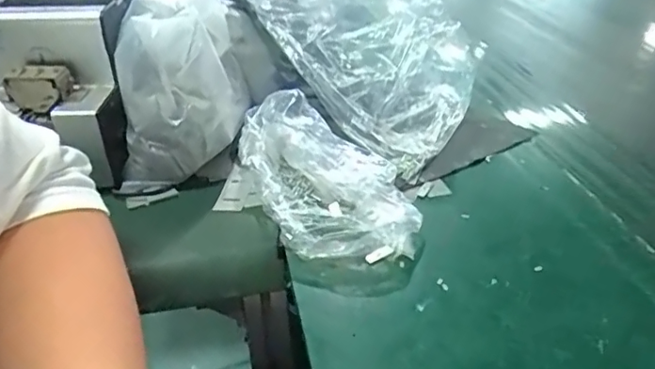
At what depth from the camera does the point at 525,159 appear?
571 mm

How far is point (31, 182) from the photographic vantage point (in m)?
0.334

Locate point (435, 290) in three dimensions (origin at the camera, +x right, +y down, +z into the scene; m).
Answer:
(0.079, 0.078, 0.404)

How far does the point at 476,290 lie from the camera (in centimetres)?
40.4

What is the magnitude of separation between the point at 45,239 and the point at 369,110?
374mm

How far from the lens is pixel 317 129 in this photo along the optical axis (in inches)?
19.52

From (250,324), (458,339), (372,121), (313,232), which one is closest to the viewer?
(458,339)

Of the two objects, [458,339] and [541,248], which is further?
[541,248]

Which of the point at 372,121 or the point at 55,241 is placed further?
the point at 372,121

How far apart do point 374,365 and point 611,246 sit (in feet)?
0.735

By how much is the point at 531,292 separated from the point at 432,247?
8.2 cm

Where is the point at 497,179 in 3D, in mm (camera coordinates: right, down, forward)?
(164, -5, 530)

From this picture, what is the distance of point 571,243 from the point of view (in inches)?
17.45

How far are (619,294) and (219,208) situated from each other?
1.051ft

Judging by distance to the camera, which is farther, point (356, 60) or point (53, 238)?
point (356, 60)

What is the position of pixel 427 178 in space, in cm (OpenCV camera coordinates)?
(9.7, -0.6, 53.4)

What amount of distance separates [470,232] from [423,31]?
0.277m

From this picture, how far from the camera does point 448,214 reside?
479 mm

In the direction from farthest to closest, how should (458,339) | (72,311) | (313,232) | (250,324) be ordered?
(250,324)
(313,232)
(458,339)
(72,311)

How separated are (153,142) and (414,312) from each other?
10.37 inches

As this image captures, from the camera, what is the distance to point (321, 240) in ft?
1.397

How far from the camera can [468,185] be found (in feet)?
1.687

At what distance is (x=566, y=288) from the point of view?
1.316 feet
